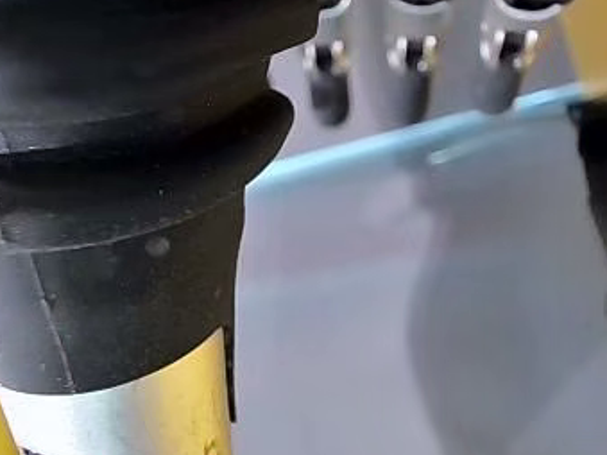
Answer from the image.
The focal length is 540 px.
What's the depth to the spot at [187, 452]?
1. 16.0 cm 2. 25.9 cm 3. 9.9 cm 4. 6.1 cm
3. 9.9 cm
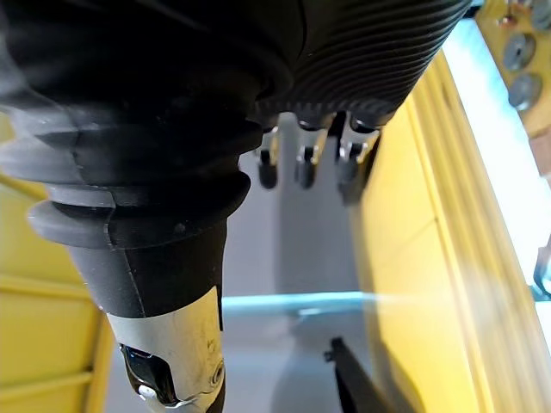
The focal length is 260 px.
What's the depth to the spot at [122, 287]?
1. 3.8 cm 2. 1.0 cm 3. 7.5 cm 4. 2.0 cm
3. 7.5 cm
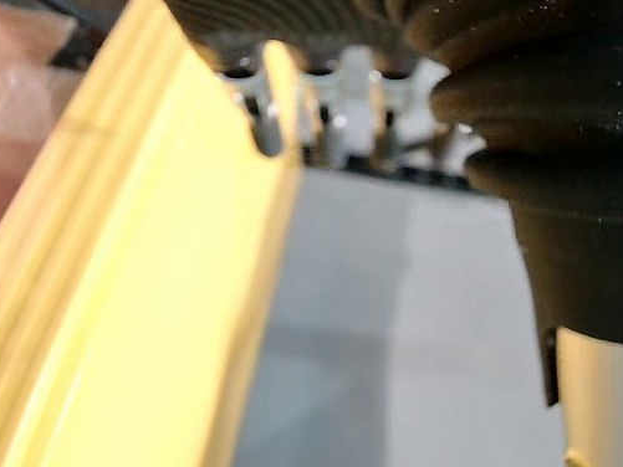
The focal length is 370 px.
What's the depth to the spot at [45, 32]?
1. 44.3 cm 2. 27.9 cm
1. 44.3 cm
